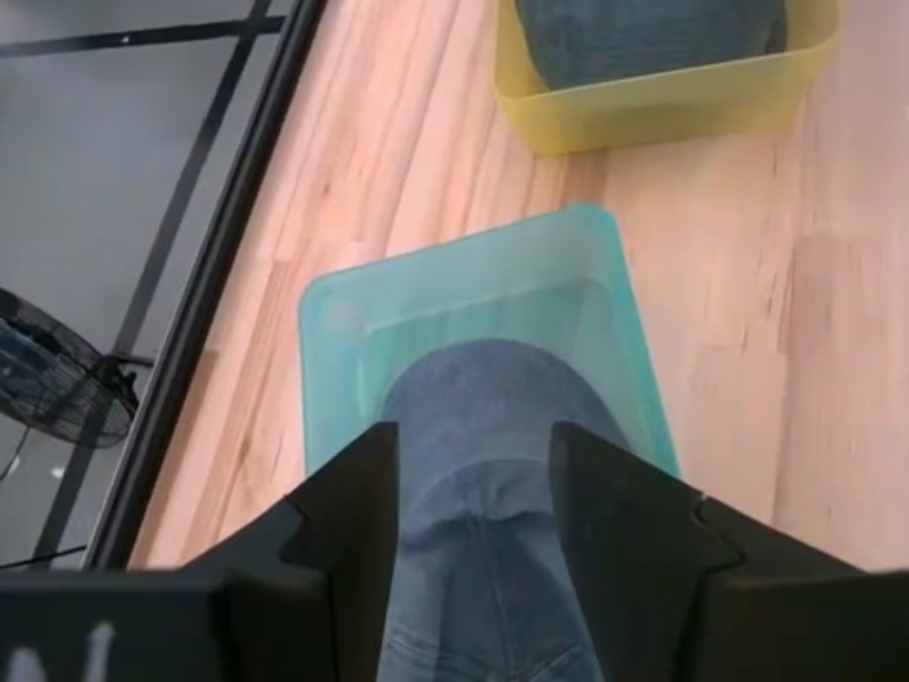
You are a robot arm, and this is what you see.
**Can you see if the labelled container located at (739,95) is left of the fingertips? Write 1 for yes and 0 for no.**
0

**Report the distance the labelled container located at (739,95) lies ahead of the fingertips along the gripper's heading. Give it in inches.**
Approximately 11.2 in.

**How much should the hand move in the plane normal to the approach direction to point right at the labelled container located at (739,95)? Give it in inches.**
6.8 in right; 2.8 in up.

